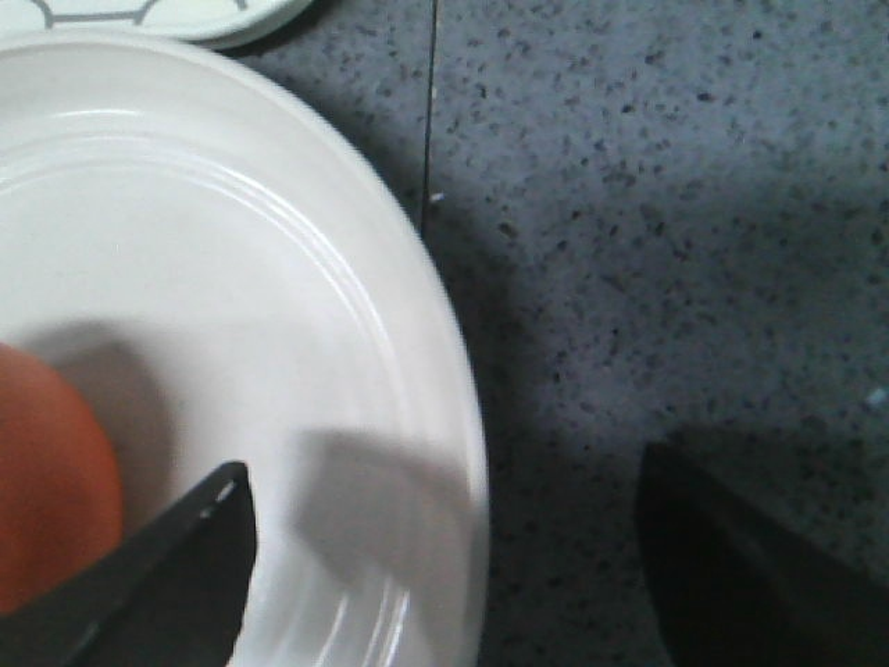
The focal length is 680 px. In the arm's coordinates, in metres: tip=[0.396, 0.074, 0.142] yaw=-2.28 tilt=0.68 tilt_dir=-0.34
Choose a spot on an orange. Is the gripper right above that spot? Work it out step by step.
Orange: at (60, 478)
Where the gripper would land: (453, 503)
Gap right in the picture ≈ -0.064 m
Gap up in the picture ≈ 0.007 m
Picture right, in the arm's axes = (cos(yaw), sin(yaw)) = (cos(-2.28), sin(-2.28)) = (-0.651, -0.759)
Picture up, in the arm's axes = (-sin(yaw), cos(yaw)) = (0.759, -0.651)
Move = gap right × picture right + gap up × picture up = -0.064 × (-0.651, -0.759) + 0.007 × (0.759, -0.651) = (0.047, 0.044) m
New position = tip + move = (0.396, 0.074) + (0.047, 0.044) = (0.443, 0.118) m
Distance to move = √(0.047² + 0.044²) = 0.064 m
Lined up (within 0.02 m)? 0.064 ≥ 0.02, so no
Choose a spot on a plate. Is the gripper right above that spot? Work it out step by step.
Plate: at (211, 264)
Where the gripper would land: (453, 503)
Gap right in the picture ≈ -0.050 m
Gap up in the picture ≈ 0.051 m
Picture right, in the arm's axes = (cos(yaw), sin(yaw)) = (cos(-2.28), sin(-2.28)) = (-0.651, -0.759)
Picture up, in the arm's axes = (-sin(yaw), cos(yaw)) = (0.759, -0.651)
Move = gap right × picture right + gap up × picture up = -0.050 × (-0.651, -0.759) + 0.051 × (0.759, -0.651) = (0.071, 0.005) m
New position = tip + move = (0.396, 0.074) + (0.071, 0.005) = (0.467, 0.079) m
Distance to move = √(0.071² + 0.005²) = 0.071 m
Lined up (within 0.02 m)? 0.071 ≥ 0.02, so no
